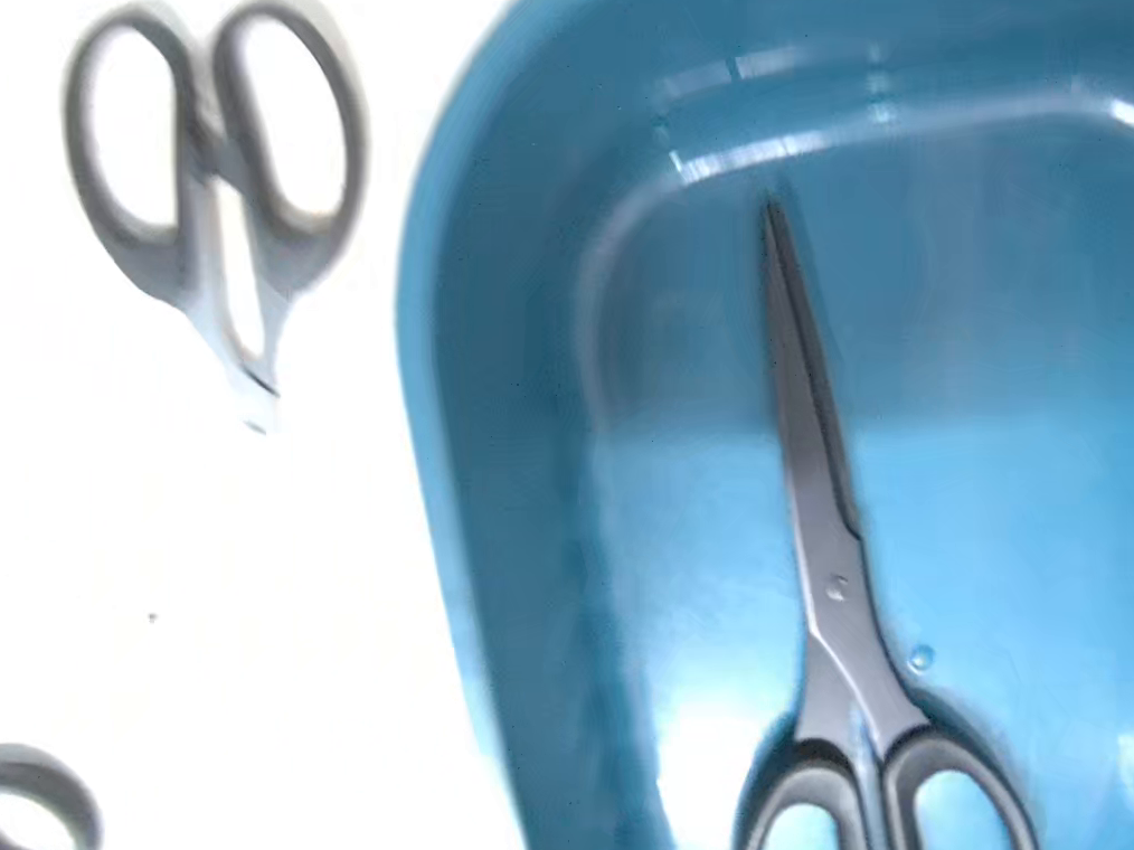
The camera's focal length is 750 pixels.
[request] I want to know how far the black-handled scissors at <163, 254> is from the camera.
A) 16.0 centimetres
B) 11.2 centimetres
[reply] A
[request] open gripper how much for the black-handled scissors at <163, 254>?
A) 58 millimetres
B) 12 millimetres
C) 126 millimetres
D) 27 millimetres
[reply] A
